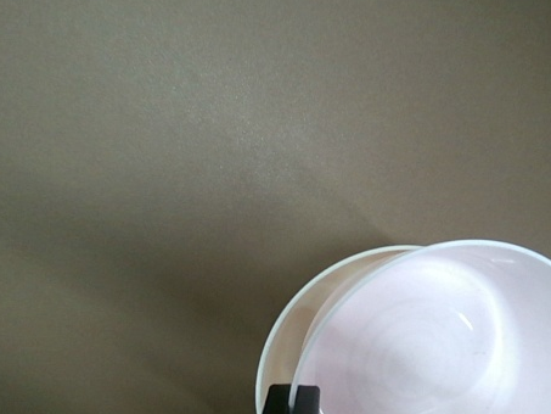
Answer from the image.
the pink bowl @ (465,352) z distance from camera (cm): 19
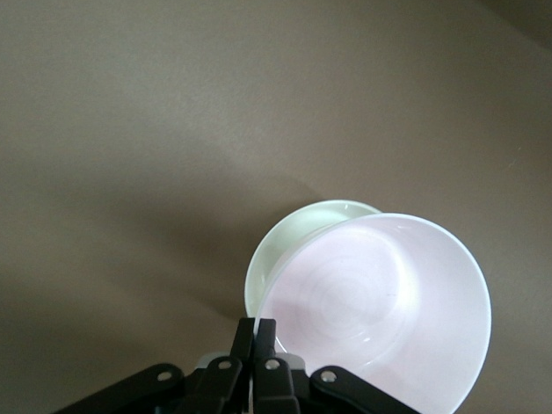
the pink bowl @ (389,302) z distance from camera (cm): 20
